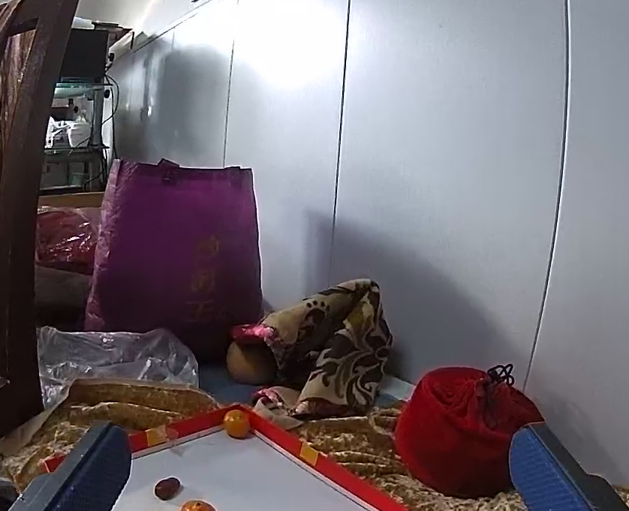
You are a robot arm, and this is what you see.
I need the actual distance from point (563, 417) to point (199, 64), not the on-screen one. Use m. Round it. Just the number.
1.13
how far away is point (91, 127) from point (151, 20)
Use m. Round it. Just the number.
0.47
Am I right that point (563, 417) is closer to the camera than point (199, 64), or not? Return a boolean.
true
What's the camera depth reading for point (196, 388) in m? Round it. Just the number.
0.55
